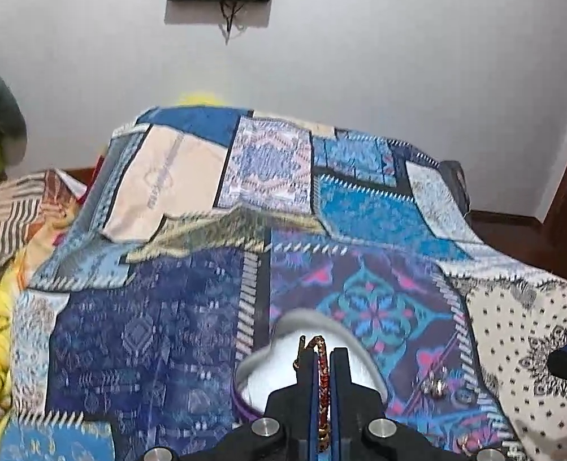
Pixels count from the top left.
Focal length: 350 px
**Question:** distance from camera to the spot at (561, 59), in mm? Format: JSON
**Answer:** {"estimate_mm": 1342}

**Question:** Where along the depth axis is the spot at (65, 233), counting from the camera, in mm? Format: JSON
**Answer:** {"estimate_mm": 493}

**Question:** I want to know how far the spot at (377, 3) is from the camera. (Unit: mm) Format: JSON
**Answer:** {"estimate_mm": 1215}

